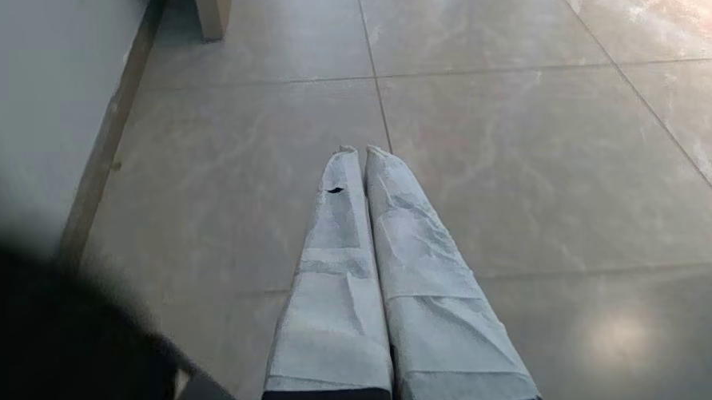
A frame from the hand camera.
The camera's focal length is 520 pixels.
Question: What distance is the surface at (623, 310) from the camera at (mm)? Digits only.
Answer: 859

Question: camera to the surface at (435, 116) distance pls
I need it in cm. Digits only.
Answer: 119.1

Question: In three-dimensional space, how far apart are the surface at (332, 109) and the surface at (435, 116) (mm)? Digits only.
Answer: 235

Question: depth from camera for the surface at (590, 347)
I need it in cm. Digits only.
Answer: 81.4

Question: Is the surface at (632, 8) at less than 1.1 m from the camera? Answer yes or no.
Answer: no

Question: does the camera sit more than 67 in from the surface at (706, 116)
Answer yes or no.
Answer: no

